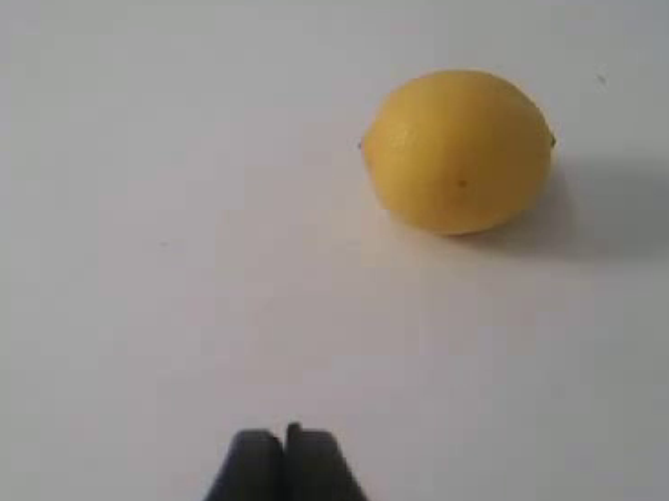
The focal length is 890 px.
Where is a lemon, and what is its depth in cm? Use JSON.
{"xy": [456, 153], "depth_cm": 28.1}
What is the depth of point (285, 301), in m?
0.301
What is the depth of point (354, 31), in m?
0.423
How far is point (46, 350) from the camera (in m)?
0.288
